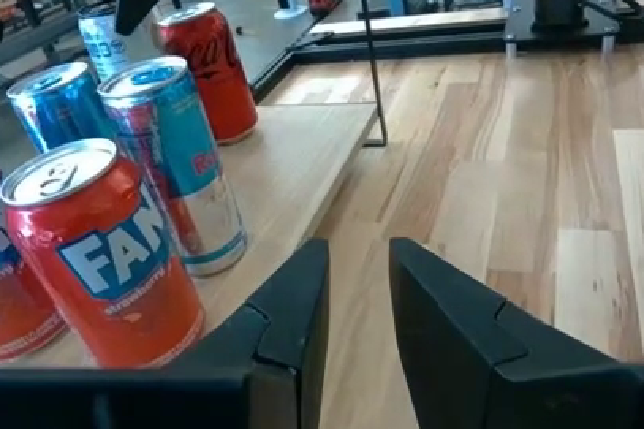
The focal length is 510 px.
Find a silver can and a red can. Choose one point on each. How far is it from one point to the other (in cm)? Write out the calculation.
Silver can: at (116, 51), depth: about 37.8 cm
Red can: at (196, 37), depth: about 44.1 cm
Gap in the image plane: about 5.3 cm
Depth gap = 44.1 - 37.8 = 6.3 cm
Straight-line distance = sqrt(gap in the image plane^2 + depth gap^2) = sqrt(5.3^2 + 6.3^2) = 8.2 cm
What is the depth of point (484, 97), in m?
0.563
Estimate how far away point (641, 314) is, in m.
0.295
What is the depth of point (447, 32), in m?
0.734
